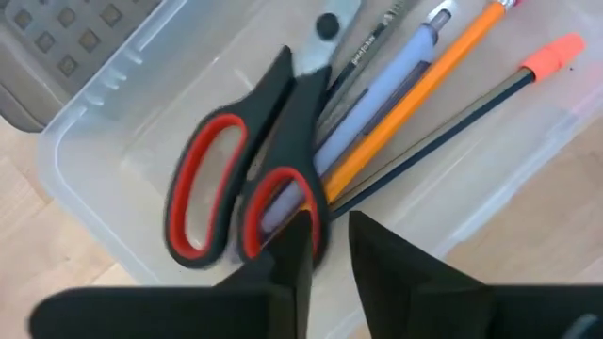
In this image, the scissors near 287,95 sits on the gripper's left.
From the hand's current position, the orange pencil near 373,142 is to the right.
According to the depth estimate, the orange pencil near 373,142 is five inches from the camera.
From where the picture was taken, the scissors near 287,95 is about five inches away.
